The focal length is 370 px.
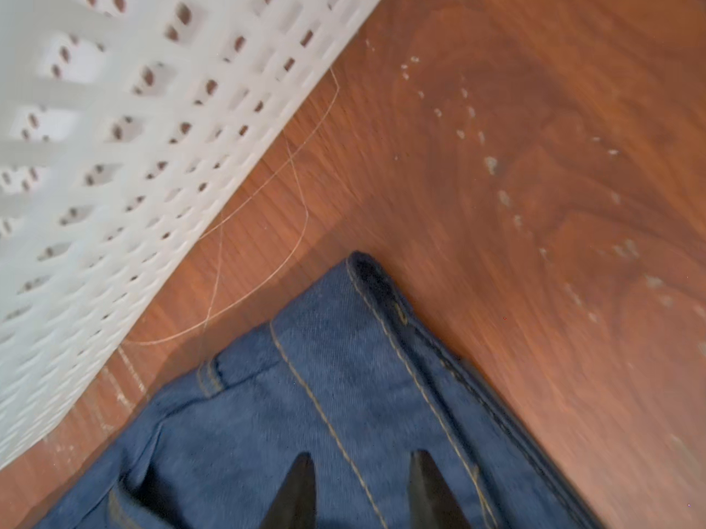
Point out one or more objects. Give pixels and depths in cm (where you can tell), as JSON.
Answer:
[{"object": "waistband", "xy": [370, 340], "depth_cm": 13.1}, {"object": "white perforated basket", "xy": [56, 141]}]

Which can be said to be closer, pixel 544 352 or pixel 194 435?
pixel 544 352

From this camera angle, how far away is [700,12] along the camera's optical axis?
0.293ft

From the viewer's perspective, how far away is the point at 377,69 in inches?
4.85

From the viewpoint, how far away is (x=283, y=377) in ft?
0.47

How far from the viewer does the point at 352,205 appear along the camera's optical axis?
13.2cm

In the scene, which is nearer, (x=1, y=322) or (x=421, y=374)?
(x=1, y=322)

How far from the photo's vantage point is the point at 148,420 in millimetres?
171

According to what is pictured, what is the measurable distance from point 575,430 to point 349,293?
8.2cm

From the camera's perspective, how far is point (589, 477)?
0.11 metres

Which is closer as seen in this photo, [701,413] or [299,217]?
[701,413]

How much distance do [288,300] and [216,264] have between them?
0.04 meters

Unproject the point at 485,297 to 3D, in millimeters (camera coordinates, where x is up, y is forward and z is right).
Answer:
(-10, 117, 43)

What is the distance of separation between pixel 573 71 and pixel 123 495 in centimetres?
23.6

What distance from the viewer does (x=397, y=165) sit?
12.4cm

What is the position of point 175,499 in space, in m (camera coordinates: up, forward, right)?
(-0.100, 0.172, -0.081)

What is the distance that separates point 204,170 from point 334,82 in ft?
0.17

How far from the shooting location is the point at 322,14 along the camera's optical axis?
0.10 metres
